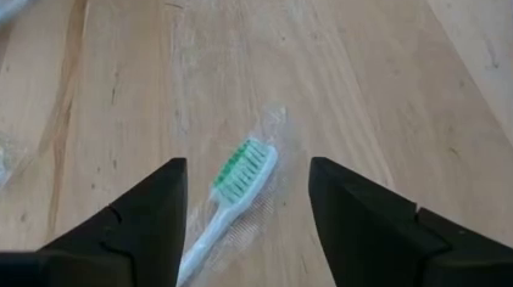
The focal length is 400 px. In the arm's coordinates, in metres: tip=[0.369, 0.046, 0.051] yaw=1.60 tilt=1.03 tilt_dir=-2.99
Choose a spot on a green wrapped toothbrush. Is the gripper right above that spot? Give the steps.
Green wrapped toothbrush: at (233, 189)
Where the gripper would land: (265, 236)
Error right in the picture: about -0.011 m
Error up in the picture: about 0.016 m
Picture right, in the arm's axes = (cos(yaw), sin(yaw)) = (cos(1.60), sin(1.60)) = (-0.029, 1.000)
Picture up, in the arm's axes = (-sin(yaw), cos(yaw)) = (-1.000, -0.029)
Move = error right * picture right + error up * picture up = -0.011 * (-0.029, 1.000) + 0.016 * (-1.000, -0.029) = (-0.016, -0.011) m
Target = tip + move = (0.369, 0.046) + (-0.016, -0.011) = (0.353, 0.035) m
Length of the move = sqrt((-0.016)^2 + (-0.011)^2) = 0.019 m
Lined up (within 0.02 m)? 0.019 < 0.02, so yes
